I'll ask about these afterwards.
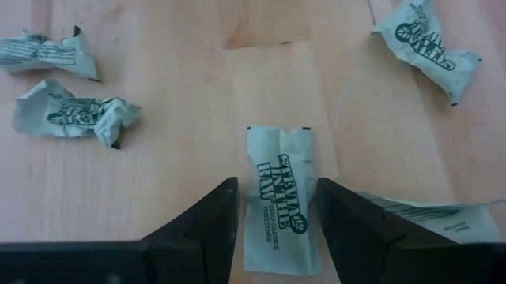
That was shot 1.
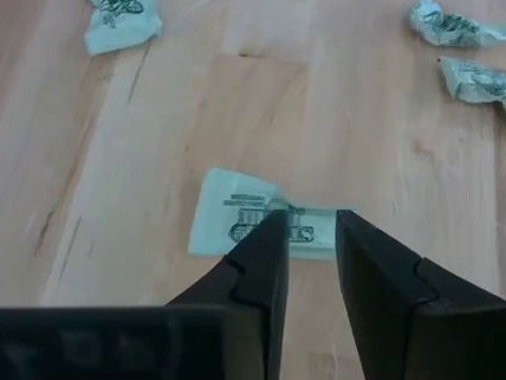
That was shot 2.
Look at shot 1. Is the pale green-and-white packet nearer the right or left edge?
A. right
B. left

B

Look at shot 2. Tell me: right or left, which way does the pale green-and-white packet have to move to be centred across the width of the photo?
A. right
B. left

B

